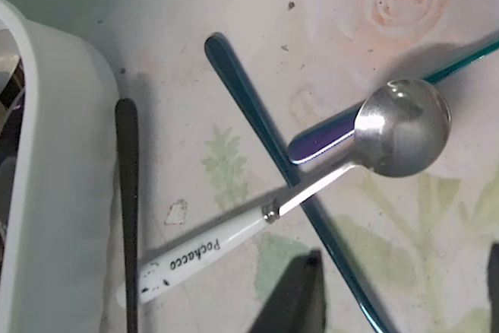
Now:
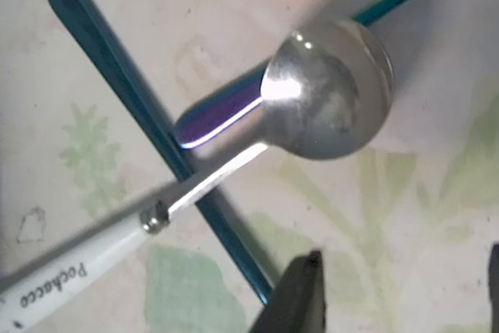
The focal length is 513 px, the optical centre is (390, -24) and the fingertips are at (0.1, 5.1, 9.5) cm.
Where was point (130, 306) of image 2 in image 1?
[244, 277]
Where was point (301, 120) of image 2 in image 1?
[381, 148]
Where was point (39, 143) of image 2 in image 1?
[187, 152]
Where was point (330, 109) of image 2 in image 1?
[404, 141]
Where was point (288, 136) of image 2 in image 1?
[371, 159]
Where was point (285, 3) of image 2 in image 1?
[372, 65]
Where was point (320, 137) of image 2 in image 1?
[396, 161]
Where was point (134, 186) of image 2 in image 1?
[254, 189]
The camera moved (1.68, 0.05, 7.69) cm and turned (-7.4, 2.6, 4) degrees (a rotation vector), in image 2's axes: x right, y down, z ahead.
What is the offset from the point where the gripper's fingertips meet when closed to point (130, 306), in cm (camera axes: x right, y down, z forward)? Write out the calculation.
Same point in image 1: (244, 277)
Lens distortion: small
Corrected for the turn = (244, 277) rotated by (7.4, -2.6, -4) degrees = (247, 206)
Parallax in x = 247 - 130 = 117 px
Pixels from centre = 247 - 390 = -143 px
Depth = (focal length * move right - pixels from centre * move ahead) / parallax = (513 * 1.68 - (-143) * 7.69) / 117 = (861.84 - (-1099.67)) / 117 = 1961.51 / 117 = 16.8 cm
Right of the camera ≈ -8.6 cm
Down from the camera ≈ 10.1 cm
From the fingertips = (right, down, depth) - fingertips = (-8.6, 10.1, 16.8) - (0.1, 5.1, 9.5) = (-8.7, 5.0, 7.3) cm
Between the fingers? no
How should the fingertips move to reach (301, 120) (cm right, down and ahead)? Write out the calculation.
Same point in image 1: (381, 148)
Lens distortion: small
Corrected for the turn = (381, 148) rotated by (7.4, -2.6, -4) degrees = (368, 78)
Parallax in x = 368 - 301 = 67 px
Pixels from centre = 368 - 390 = -22 px
Depth = (focal length * move right - pixels from centre * move ahead) / parallax = (513 * 1.68 - (-22) * 7.69) / 67 = (861.84 - (-169.18)) / 67 = 1031.02 / 67 = 15.4 cm
Right of the camera ≈ -2.7 cm
Down from the camera ≈ 4.0 cm
From the fingertips = (right, down, depth) - fingertips = (-2.7, 4.0, 15.4) - (0.1, 5.1, 9.5) = (-2.8, -1.1, 5.9) cm
Between the fingers? no
